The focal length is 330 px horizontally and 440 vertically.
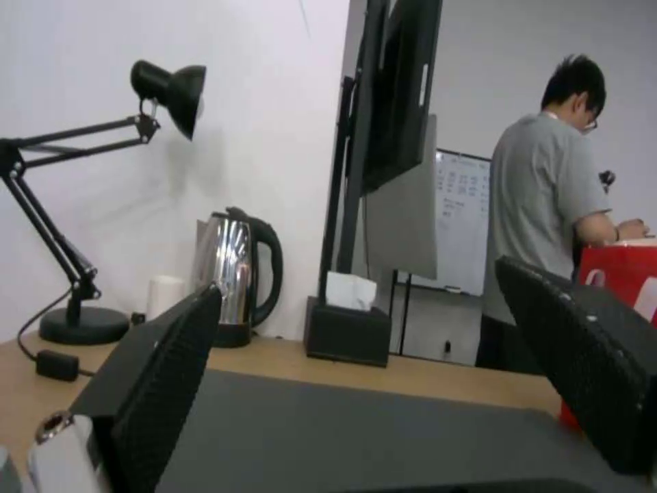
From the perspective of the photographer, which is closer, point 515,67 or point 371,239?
point 371,239

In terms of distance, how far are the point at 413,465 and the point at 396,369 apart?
389mm

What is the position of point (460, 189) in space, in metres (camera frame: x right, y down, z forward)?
(1.071, -0.402, 2.680)

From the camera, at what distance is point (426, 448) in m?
0.482

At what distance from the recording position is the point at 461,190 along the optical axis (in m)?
2.682

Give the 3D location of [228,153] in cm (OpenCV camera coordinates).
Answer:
(-25.4, -19.8, 85.3)

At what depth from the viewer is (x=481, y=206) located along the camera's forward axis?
2729 mm

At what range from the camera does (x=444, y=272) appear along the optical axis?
2.714m

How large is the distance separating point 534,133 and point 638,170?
8.655ft

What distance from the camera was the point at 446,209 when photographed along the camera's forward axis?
8.796 feet

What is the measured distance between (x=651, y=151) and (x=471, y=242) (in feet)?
6.161

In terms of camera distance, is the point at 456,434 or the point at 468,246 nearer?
the point at 456,434

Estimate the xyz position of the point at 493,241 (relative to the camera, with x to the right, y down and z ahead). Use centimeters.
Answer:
(69.9, -4.5, 139.5)

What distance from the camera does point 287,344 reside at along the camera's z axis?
84.6 cm

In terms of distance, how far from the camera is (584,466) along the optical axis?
0.520 meters

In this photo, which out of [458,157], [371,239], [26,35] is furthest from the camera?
[458,157]

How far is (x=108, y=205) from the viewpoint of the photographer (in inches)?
32.57

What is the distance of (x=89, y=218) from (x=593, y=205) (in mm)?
1577

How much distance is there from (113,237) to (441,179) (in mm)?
2387

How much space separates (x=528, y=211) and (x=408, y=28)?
71.0cm

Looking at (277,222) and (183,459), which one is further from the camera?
(277,222)

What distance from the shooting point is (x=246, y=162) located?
0.858m

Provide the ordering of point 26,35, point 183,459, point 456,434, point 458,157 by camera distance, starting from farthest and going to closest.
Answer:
1. point 458,157
2. point 26,35
3. point 456,434
4. point 183,459
